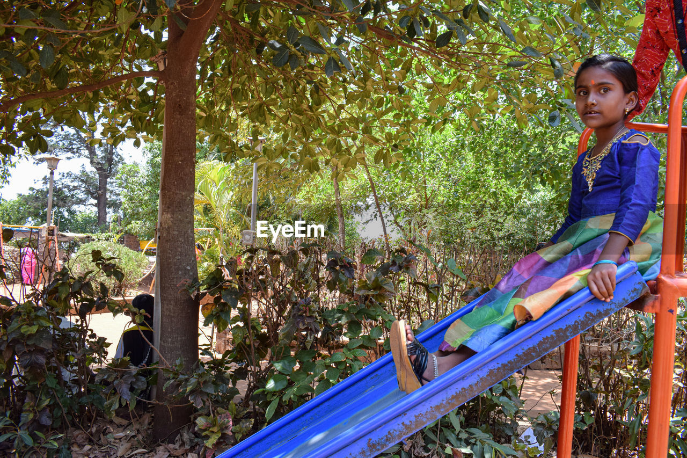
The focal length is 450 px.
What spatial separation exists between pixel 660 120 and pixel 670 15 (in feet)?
11.3

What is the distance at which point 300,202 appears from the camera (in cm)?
1474

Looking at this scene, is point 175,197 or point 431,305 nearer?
point 175,197

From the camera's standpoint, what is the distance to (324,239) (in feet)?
15.7

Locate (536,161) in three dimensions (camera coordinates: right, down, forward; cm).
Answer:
(208, -72, 480)

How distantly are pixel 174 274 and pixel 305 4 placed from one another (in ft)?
5.35

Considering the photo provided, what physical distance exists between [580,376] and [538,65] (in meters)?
1.87

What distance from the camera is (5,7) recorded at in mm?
2281

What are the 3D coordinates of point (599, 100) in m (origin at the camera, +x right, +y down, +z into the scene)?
(0.99, -0.50, 1.72)

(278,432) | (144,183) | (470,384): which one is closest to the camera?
(470,384)

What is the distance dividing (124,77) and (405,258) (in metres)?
2.00

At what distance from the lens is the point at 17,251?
8328 millimetres

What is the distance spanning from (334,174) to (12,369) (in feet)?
7.96

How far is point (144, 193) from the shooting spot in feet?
81.1

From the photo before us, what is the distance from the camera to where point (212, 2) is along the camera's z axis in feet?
7.80

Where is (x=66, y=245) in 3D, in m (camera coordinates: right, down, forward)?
(-7.17, 0.42, 11.58)

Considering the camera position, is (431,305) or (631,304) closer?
(631,304)

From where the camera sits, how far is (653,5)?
1795 millimetres

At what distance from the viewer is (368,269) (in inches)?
115

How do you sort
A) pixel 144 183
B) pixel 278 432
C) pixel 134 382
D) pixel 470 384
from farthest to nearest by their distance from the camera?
pixel 144 183 > pixel 134 382 > pixel 278 432 > pixel 470 384

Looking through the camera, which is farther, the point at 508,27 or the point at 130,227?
the point at 130,227

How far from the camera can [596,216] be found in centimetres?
174

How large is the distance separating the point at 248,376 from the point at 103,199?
37.6m
